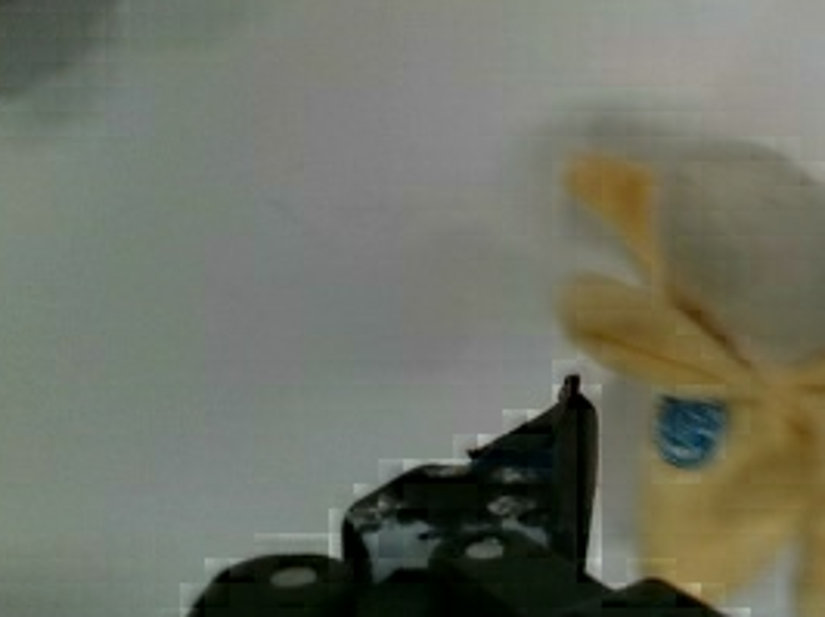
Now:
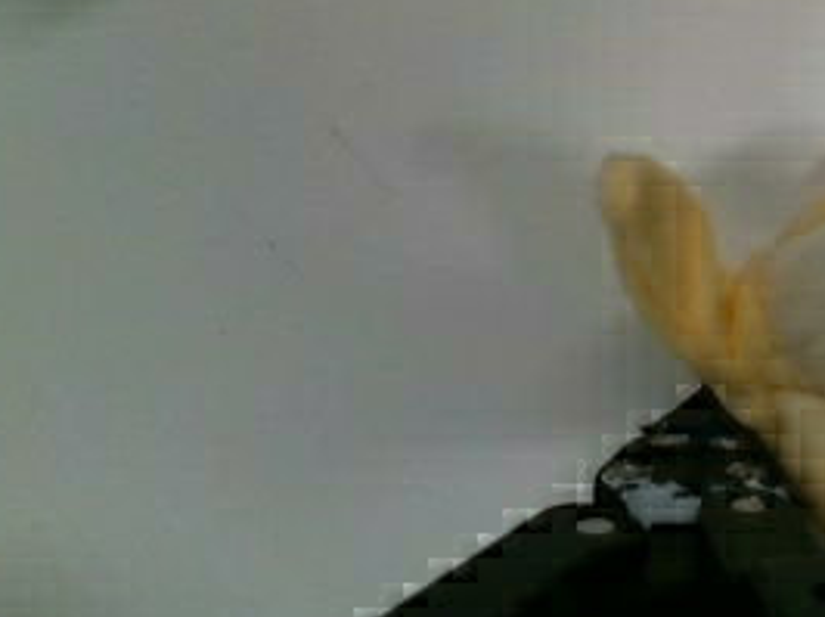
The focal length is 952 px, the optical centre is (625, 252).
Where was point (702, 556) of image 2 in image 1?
on the gripper
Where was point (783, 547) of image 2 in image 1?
on the gripper
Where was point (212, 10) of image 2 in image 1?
[377, 69]
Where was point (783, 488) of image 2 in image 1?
on the gripper
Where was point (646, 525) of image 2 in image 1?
on the gripper
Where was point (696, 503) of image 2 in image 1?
on the gripper
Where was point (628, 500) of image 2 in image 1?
on the gripper
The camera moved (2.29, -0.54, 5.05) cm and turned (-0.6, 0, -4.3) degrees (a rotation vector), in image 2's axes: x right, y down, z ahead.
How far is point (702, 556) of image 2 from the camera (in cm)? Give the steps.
Match in image 1: it moves with the camera, so can't triangulate
Depth ≈ 10.7 cm
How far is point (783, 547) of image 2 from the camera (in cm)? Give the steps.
Match in image 1: it moves with the camera, so can't triangulate
Depth ≈ 10.2 cm
